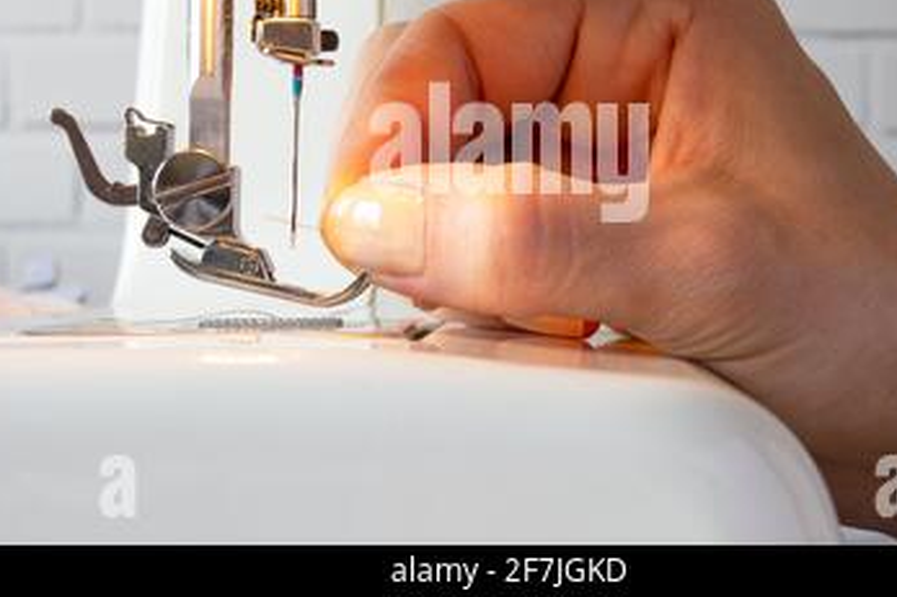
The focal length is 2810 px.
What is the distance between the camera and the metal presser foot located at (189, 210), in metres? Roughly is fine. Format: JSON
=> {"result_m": 0.42}
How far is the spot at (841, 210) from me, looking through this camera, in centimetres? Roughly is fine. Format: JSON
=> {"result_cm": 39}
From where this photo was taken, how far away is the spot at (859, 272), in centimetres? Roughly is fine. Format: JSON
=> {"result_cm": 38}
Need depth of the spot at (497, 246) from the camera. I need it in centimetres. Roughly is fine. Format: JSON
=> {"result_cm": 36}
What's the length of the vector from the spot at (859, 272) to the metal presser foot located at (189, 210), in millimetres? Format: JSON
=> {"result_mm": 105}
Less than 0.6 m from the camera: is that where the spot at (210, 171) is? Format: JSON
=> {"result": true}
